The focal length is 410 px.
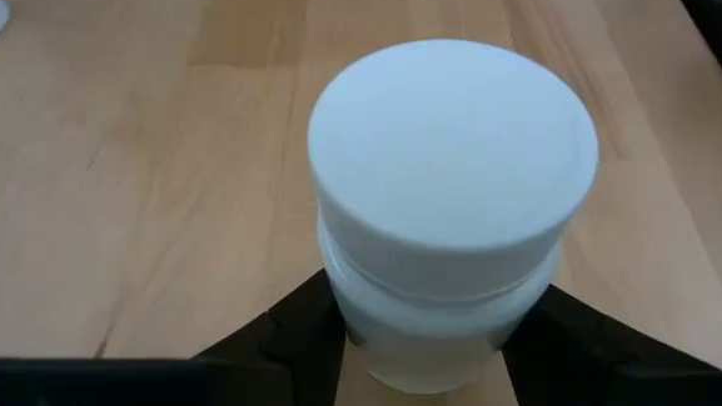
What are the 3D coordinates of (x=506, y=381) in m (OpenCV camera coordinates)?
(0.040, 0.049, 0.108)

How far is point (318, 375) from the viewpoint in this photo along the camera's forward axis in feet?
0.24

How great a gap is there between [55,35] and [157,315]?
142 mm

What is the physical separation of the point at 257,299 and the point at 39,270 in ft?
0.22

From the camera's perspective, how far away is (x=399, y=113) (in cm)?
5.7

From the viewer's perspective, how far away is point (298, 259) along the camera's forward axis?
125 millimetres

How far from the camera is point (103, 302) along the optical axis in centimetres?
11.7

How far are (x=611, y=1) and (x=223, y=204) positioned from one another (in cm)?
21.0

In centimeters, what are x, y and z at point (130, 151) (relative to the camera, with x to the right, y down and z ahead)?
(-8.2, -1.8, 14.6)

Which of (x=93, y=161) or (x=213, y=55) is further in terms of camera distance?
(x=213, y=55)

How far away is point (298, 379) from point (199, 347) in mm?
61

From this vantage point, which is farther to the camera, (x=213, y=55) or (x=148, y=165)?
(x=213, y=55)

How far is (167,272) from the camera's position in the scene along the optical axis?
0.12 m

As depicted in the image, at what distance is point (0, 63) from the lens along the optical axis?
0.551 ft

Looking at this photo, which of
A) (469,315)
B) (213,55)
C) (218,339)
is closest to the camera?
(469,315)

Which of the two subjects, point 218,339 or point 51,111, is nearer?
point 218,339

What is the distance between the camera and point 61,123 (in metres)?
0.15

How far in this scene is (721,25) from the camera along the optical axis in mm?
185

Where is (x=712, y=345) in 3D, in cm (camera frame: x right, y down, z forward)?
(10.3, 4.2, 11.4)

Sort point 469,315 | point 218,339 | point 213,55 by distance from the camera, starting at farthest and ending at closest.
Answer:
point 213,55
point 218,339
point 469,315

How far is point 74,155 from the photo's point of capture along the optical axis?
0.474 feet

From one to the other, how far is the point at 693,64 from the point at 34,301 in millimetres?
267
